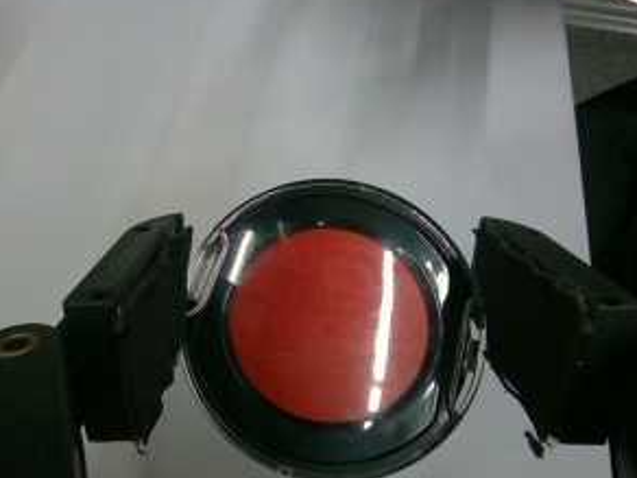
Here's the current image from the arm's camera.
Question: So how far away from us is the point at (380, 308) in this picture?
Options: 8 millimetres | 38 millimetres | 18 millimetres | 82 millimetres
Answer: 82 millimetres

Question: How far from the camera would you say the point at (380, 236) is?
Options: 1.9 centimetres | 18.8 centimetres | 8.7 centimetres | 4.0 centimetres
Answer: 8.7 centimetres

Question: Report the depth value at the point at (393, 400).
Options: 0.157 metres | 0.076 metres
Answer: 0.076 metres

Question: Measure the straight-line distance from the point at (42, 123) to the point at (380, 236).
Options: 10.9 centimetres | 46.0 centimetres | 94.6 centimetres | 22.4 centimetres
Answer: 22.4 centimetres

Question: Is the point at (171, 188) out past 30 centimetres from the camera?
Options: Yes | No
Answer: No

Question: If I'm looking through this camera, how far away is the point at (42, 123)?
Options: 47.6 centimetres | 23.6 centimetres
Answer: 23.6 centimetres

